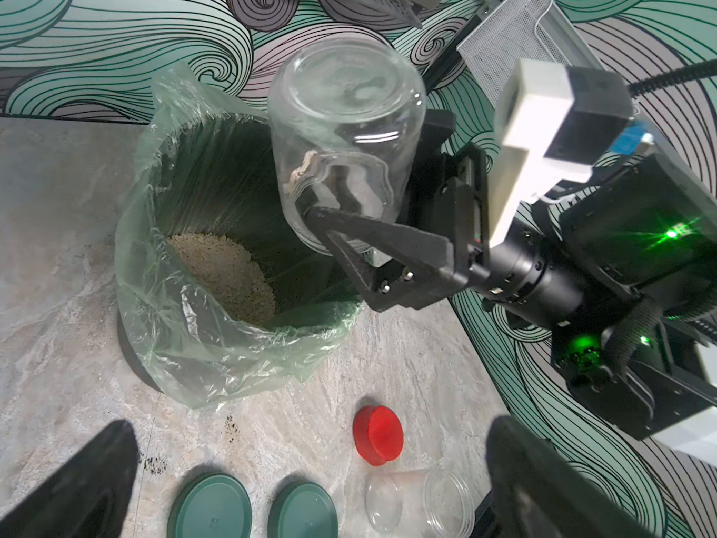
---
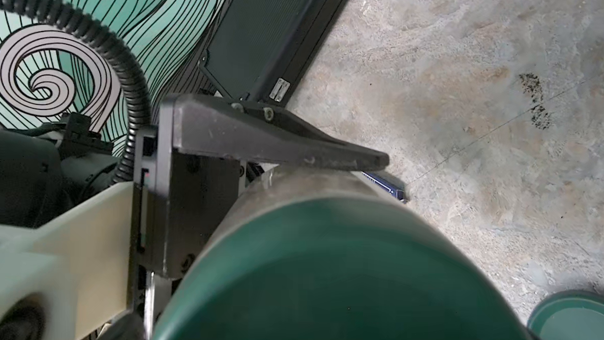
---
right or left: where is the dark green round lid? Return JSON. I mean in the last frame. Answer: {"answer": "right"}
